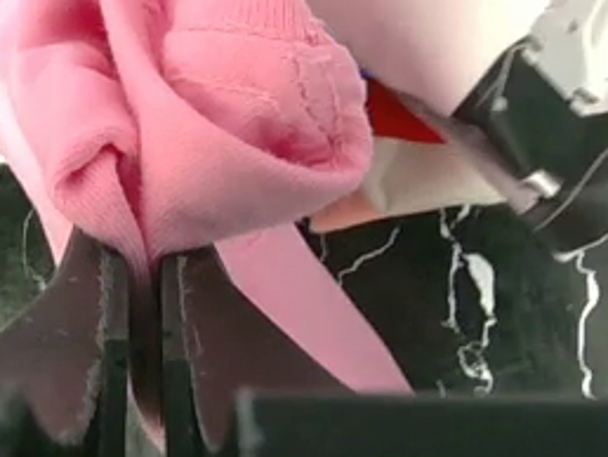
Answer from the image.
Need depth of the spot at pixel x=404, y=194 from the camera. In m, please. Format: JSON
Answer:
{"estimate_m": 0.366}
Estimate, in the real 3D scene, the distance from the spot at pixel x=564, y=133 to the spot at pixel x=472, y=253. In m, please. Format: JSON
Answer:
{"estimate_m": 0.140}
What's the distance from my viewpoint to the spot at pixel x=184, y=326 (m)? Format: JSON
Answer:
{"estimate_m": 0.096}
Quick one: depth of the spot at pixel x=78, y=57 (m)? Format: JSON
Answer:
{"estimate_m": 0.127}
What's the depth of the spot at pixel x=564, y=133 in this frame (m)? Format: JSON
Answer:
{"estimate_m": 0.287}
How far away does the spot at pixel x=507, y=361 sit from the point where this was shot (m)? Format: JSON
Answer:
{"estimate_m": 0.425}
